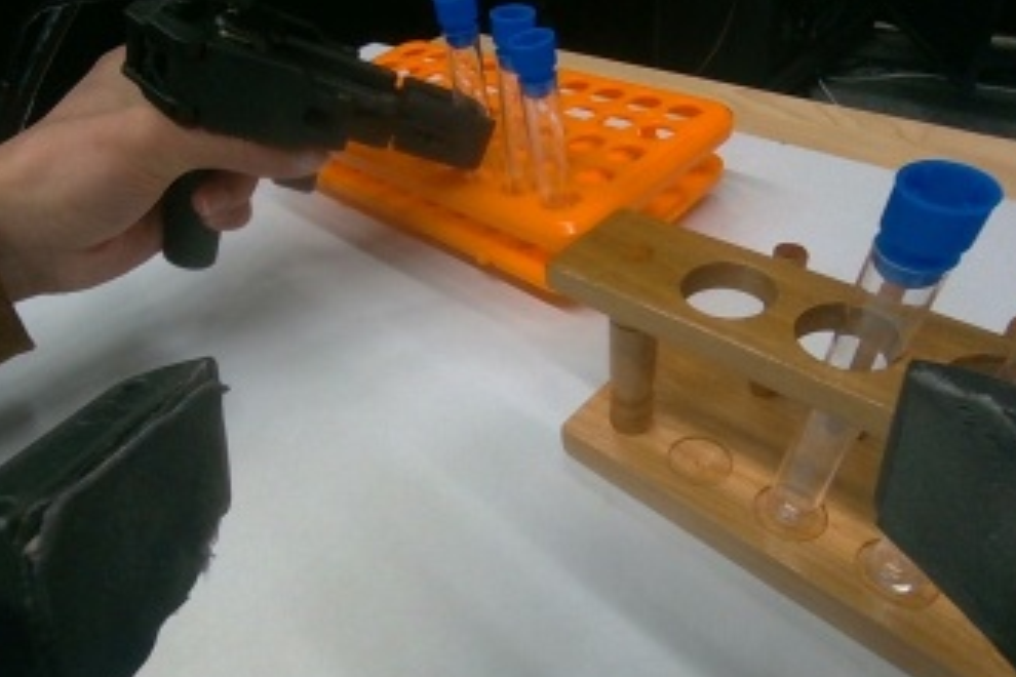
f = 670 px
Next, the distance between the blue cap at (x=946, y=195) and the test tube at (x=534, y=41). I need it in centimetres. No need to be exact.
approx 16 cm

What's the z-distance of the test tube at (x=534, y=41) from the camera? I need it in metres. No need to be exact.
About 0.23 m.

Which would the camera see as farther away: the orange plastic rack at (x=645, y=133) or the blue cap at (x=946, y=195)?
The orange plastic rack, by depth.

